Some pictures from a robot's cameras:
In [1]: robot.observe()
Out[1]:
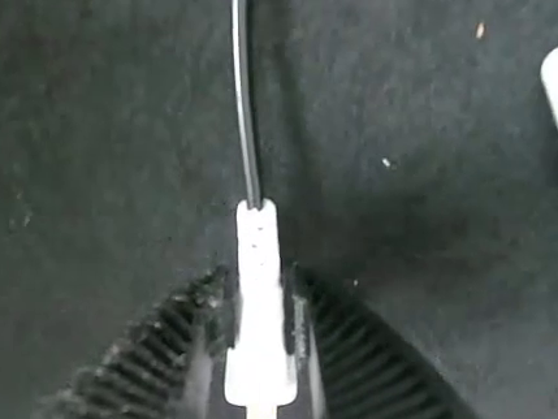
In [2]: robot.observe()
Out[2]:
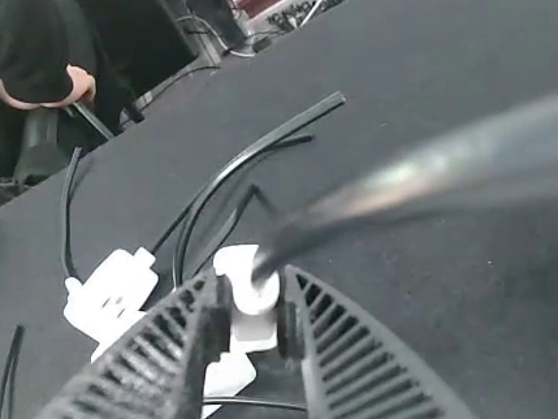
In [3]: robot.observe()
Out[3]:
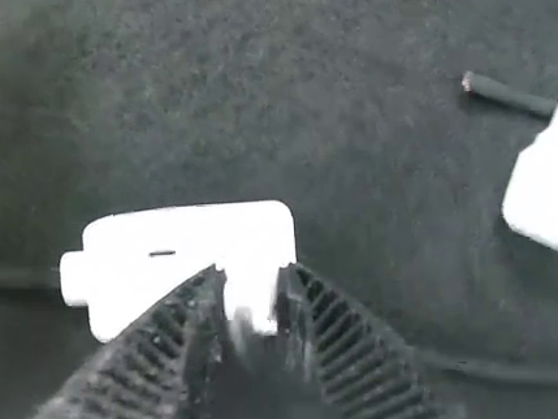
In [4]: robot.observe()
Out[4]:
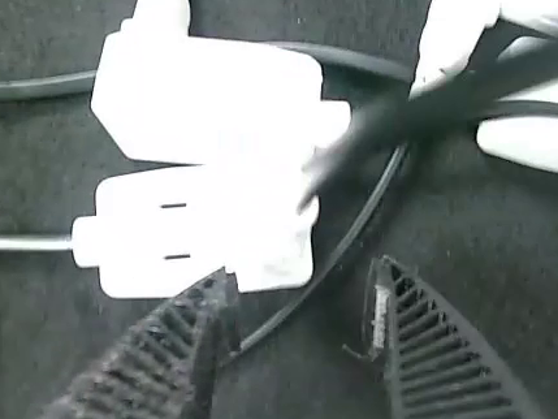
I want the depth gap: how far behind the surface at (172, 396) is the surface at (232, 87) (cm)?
4.7 centimeters.
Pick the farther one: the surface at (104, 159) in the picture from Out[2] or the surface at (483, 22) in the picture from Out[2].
The surface at (104, 159) in the picture from Out[2].
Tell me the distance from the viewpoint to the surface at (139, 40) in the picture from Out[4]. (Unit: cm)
14.3 centimeters.
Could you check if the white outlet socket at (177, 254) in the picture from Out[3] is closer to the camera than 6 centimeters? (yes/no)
No.
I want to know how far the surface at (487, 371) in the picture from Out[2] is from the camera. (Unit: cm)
24.9 centimeters.
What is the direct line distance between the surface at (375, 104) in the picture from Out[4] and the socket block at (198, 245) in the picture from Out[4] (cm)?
5.9 centimeters.
